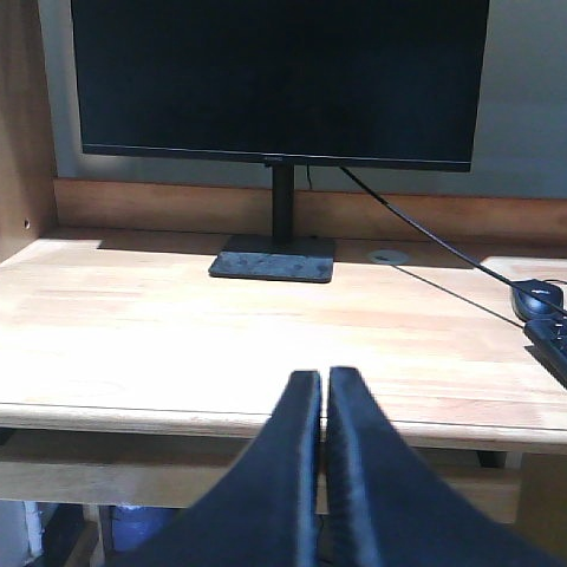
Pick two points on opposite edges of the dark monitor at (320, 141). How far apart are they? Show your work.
Physical span ~ 54.9 cm
Opposite edges: (82, 141), (473, 141)
Span in the image = 473 - 82 = 391 px
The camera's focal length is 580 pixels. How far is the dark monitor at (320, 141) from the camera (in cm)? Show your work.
Distance = focal length * physical span / span in the image = 580 * 54.9 / 391 = 81.4 cm
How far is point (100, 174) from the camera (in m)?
1.013
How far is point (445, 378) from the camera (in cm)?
60.6
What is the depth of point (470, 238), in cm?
102.0
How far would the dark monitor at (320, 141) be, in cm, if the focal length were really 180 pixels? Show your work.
Distance = focal length * physical span / span in the image = 180 * 54.9 / 391 = 25.3 cm
